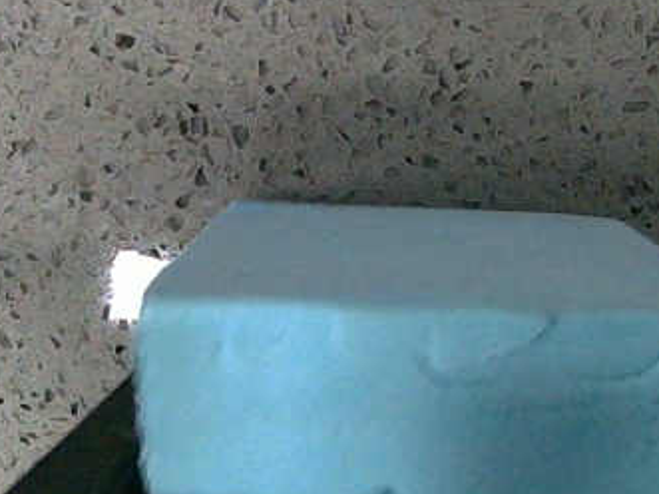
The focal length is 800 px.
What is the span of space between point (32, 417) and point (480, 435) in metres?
0.099

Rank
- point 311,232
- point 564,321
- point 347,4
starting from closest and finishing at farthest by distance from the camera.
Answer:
point 564,321
point 311,232
point 347,4

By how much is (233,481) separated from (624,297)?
0.125ft

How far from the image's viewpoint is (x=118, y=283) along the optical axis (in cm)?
13.5

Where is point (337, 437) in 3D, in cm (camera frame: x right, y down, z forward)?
(0.1, 1.6, 6.9)

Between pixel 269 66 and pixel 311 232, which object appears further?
pixel 269 66

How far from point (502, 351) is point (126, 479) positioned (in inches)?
1.45

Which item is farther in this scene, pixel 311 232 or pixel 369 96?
pixel 369 96

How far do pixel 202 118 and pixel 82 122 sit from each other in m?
0.020

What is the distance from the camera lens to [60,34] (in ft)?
0.419

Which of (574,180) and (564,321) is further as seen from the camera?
(574,180)

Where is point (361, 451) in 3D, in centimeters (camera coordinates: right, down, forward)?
(0.3, 1.7, 6.9)

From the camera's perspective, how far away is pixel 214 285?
0.072 metres

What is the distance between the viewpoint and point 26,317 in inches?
5.46

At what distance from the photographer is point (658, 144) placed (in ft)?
0.395

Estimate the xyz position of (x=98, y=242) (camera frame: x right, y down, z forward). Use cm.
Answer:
(-3.9, -0.1, 13.4)

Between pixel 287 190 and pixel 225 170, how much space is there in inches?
0.42

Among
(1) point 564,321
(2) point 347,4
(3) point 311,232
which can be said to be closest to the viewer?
(1) point 564,321

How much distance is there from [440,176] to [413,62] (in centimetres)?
1.8

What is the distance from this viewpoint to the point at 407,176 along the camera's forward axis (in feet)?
0.412

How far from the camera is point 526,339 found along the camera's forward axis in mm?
68

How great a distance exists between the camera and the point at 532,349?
2.67 inches

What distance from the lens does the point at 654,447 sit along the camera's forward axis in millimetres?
68
